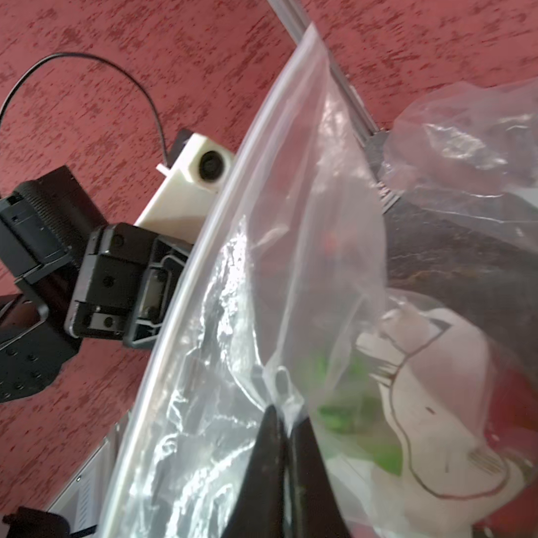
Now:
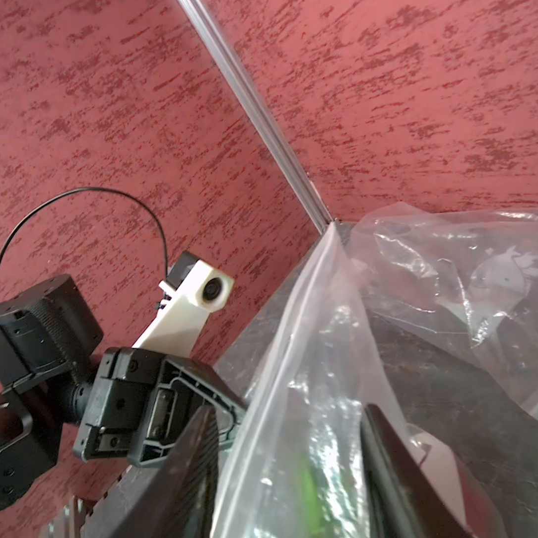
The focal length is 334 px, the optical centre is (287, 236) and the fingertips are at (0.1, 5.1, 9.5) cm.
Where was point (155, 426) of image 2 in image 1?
[147, 306]
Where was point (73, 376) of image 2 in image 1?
[75, 263]
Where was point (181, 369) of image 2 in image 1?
[173, 247]
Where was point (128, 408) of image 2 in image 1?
[120, 287]
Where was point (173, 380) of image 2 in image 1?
[165, 259]
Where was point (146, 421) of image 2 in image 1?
[139, 301]
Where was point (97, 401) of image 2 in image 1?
[84, 278]
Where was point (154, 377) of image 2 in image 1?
[146, 257]
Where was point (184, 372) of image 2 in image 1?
[176, 250]
